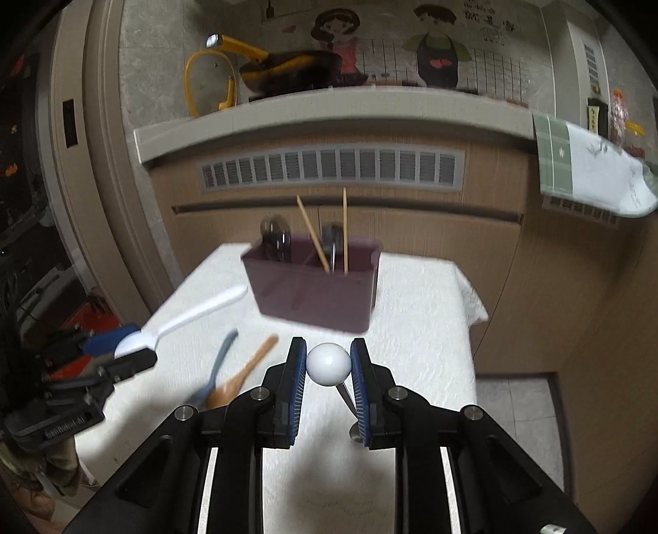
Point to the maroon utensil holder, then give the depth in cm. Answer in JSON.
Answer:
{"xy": [317, 296], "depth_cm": 33.1}

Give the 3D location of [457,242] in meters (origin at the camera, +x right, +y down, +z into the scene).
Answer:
(0.269, -0.075, 0.473)

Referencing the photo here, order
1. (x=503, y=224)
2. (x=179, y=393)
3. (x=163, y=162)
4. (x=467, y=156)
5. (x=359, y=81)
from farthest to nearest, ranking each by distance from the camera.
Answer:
(x=359, y=81) → (x=163, y=162) → (x=503, y=224) → (x=467, y=156) → (x=179, y=393)

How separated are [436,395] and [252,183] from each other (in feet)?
1.725

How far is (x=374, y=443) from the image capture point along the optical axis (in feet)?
0.199

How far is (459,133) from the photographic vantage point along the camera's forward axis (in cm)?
35.4

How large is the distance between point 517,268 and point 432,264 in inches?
8.68

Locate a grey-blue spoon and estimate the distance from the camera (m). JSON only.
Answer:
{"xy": [223, 352], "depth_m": 0.337}

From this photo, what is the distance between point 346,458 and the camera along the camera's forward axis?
0.210m

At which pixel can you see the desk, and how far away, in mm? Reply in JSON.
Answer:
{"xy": [424, 329], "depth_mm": 347}

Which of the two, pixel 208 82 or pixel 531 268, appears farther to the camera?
pixel 208 82

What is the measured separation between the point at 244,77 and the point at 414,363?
812 millimetres

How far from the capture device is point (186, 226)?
2.096 feet

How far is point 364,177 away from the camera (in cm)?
45.4

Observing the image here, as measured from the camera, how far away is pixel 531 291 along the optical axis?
1.554 feet

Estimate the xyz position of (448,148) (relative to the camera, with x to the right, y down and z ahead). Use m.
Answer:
(0.219, -0.236, 0.377)

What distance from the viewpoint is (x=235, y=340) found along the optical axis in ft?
1.167

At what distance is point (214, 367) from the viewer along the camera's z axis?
310 mm

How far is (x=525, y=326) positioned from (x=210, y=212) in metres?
0.908

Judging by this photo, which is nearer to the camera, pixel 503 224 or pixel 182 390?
pixel 182 390

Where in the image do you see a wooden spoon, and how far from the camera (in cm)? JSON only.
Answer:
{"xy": [247, 374], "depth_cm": 30.3}
